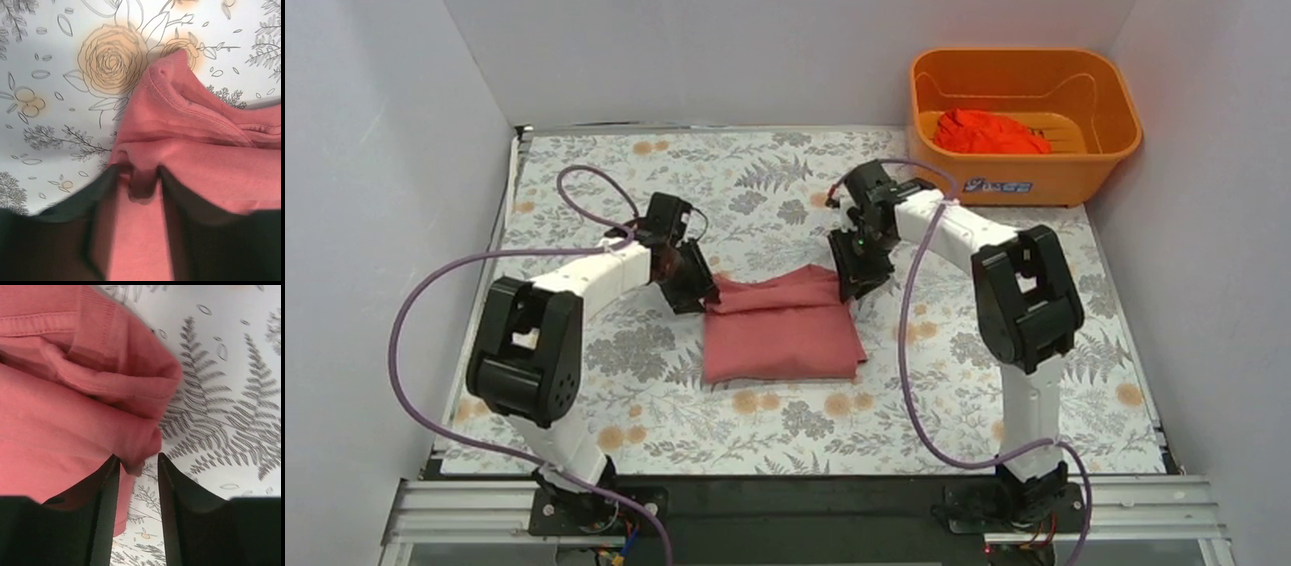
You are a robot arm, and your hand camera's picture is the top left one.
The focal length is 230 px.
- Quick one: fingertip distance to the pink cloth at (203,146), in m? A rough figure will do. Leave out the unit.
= 0.04
